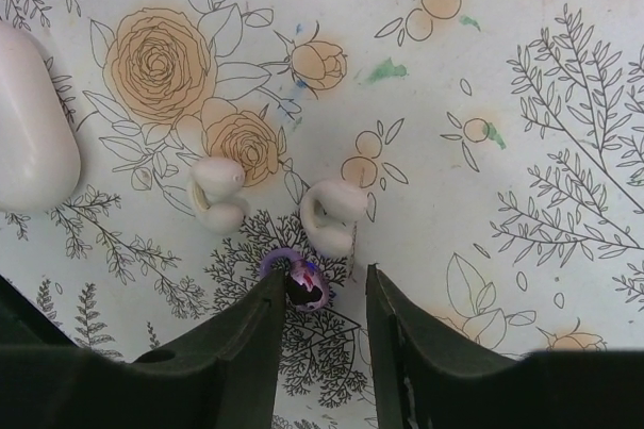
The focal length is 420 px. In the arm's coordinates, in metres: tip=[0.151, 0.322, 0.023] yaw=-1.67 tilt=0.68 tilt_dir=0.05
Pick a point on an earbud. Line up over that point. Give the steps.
Earbud: at (344, 203)
Going straight down, the gripper lands at: (328, 270)
Gap right in the image: about 0.006 m
Gap up in the image: about 0.027 m
Image right, in the arm's axes = (cos(yaw), sin(yaw)) = (cos(-1.67), sin(-1.67)) = (-0.099, -0.995)
Image up, in the arm's axes = (-sin(yaw), cos(yaw)) = (0.995, -0.099)
Move = gap right * image right + gap up * image up = 0.006 * (-0.099, -0.995) + 0.027 * (0.995, -0.099) = (0.026, -0.009) m
Goal = tip + move = (0.151, 0.322) + (0.026, -0.009) = (0.177, 0.313) m
Distance to move = sqrt(0.026^2 + (-0.009)^2) = 0.028 m
Lined up before moving (within 0.02 m)? 0.028 >= 0.02, so no
